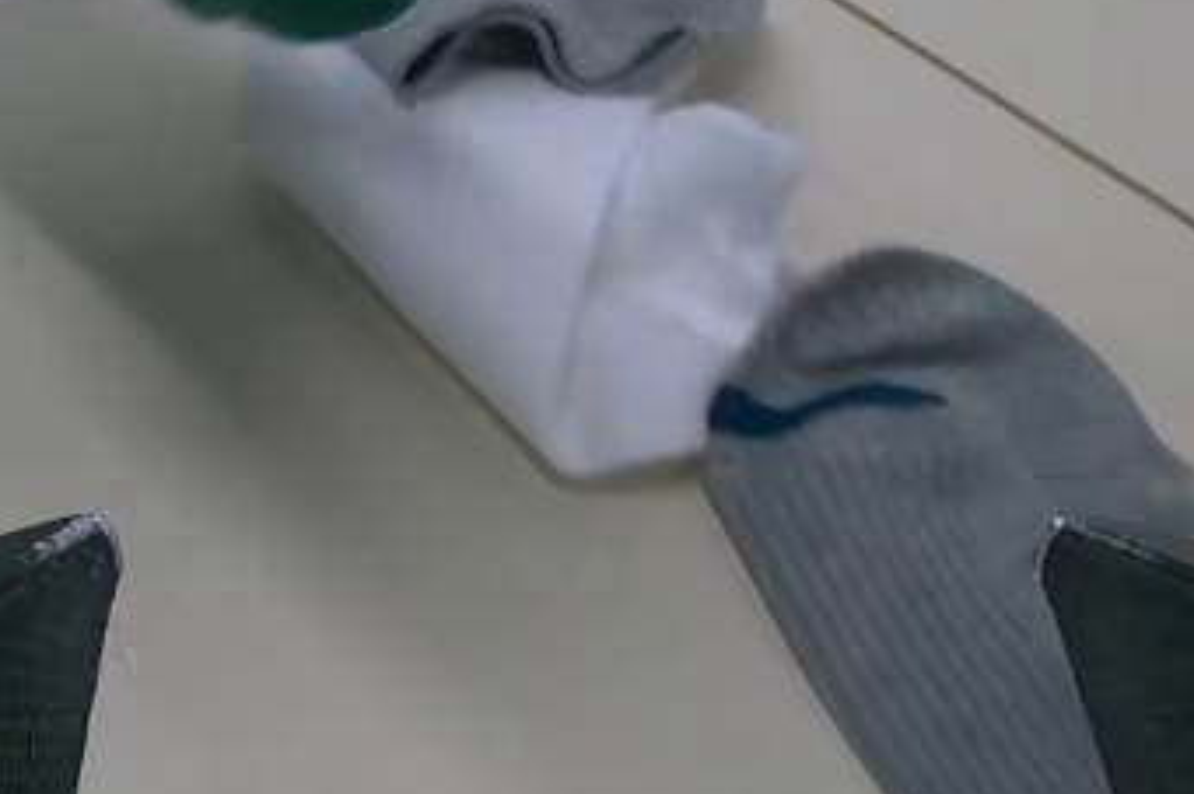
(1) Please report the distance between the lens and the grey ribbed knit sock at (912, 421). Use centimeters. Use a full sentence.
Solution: The grey ribbed knit sock at (912, 421) is at a depth of 22.2 centimeters.
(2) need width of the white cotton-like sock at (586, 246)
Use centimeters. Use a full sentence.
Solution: The span of the white cotton-like sock at (586, 246) from edge to edge is 8.0 centimeters.
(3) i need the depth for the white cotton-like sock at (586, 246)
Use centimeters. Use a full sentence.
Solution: The depth of the white cotton-like sock at (586, 246) is 23.4 centimeters.
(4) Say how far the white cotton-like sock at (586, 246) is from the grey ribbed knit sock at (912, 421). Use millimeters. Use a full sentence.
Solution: Going straight from the white cotton-like sock at (586, 246) to the grey ribbed knit sock at (912, 421) covers 61 millimeters.
